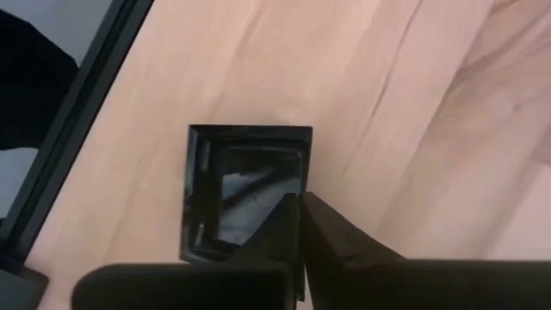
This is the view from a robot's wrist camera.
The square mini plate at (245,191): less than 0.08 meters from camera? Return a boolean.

False

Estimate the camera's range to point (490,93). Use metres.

0.124 meters.

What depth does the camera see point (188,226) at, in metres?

0.115 meters.

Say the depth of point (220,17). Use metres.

0.135 meters.

